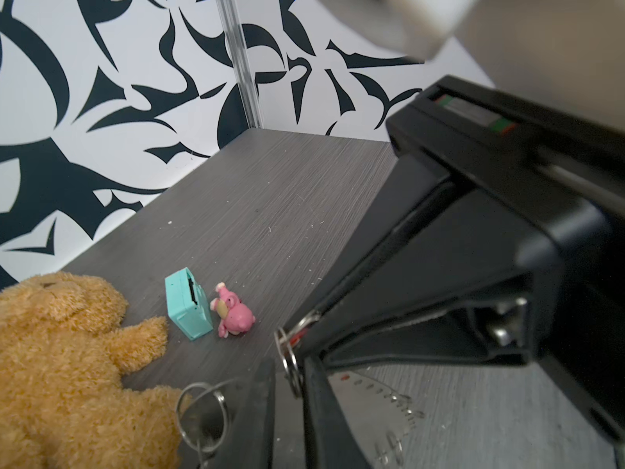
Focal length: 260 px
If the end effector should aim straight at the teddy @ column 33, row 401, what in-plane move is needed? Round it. 21 centimeters left, 14 centimeters down
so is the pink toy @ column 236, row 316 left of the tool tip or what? yes
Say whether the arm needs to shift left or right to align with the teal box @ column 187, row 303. left
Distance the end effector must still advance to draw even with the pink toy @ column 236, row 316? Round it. 17 centimeters
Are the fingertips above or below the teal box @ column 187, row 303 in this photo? below
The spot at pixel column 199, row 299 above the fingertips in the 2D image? yes
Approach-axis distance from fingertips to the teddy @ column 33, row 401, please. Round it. 8 centimeters
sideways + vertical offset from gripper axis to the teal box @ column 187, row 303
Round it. 11 centimeters left, 12 centimeters down
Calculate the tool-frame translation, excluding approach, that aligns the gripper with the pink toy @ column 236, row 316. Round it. 6 centimeters left, 14 centimeters down
